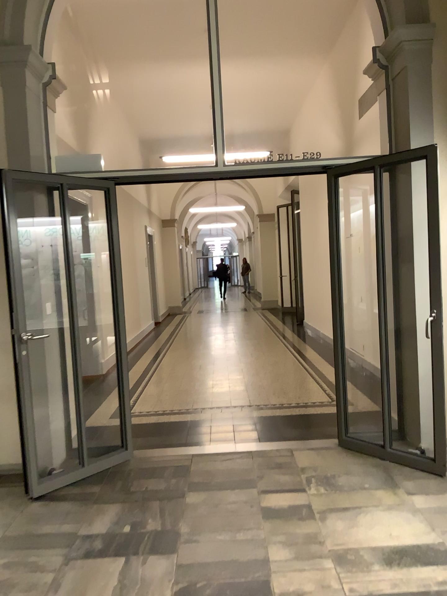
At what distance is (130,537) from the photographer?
2686mm

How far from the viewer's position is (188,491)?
10.4ft

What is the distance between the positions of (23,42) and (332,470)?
3703 millimetres

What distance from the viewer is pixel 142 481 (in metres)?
3.36

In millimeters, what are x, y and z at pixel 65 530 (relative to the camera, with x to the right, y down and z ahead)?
(-897, 1321, 2801)

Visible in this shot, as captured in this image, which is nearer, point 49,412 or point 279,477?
point 279,477

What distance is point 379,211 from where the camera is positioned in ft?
11.2

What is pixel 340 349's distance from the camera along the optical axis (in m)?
3.80

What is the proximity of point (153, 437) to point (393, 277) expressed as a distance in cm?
234

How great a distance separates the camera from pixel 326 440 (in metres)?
3.92

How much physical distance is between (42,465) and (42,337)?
91 centimetres

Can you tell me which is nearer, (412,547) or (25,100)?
(412,547)

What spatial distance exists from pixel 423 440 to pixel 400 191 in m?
1.80

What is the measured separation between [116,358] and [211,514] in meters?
1.41

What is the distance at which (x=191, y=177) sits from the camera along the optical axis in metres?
3.79

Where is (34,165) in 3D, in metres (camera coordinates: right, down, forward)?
(-1.38, -0.95, 3.62)

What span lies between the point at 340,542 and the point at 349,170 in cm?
240

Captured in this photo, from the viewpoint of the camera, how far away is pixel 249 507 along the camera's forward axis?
2.93m

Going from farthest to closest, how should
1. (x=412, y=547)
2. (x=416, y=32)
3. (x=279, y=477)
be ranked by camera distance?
1. (x=416, y=32)
2. (x=279, y=477)
3. (x=412, y=547)

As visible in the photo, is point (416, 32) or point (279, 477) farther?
point (416, 32)

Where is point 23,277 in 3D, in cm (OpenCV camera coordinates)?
(-135, -13, 335)

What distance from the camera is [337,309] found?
3809mm

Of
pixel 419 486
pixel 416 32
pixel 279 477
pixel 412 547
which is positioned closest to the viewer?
pixel 412 547
